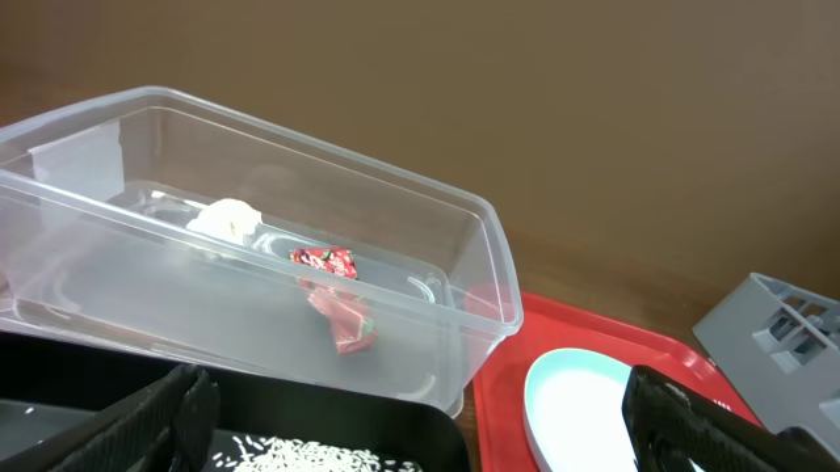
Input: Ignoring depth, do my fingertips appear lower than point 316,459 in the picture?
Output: No.
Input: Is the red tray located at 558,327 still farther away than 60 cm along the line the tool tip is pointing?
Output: No
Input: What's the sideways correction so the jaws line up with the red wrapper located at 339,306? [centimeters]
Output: It comes to 4.5 cm left.
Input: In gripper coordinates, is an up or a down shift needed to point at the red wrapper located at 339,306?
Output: In the end effector's frame, pointing straight at the red wrapper located at 339,306 requires the gripper to move down.
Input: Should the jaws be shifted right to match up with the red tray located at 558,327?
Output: Yes
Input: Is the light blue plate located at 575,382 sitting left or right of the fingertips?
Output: I'm going with right.
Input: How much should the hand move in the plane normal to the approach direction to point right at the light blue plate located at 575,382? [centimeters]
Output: The gripper should go 13.7 cm right and 20.8 cm down.
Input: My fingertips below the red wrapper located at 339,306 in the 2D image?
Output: Yes.
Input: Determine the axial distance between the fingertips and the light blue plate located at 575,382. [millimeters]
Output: 210 mm ahead.
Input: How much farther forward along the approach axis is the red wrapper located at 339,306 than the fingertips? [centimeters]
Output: 12.6 cm forward.
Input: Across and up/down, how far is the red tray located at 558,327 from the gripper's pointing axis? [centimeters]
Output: To line the gripper up with the red tray located at 558,327 in its own frame, it should move 14.5 cm right and 20.9 cm down.
